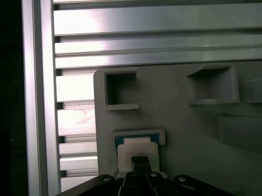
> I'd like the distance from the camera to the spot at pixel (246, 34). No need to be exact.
About 8in.
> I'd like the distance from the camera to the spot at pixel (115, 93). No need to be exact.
About 7in.
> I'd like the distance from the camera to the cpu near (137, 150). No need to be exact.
About 7in.
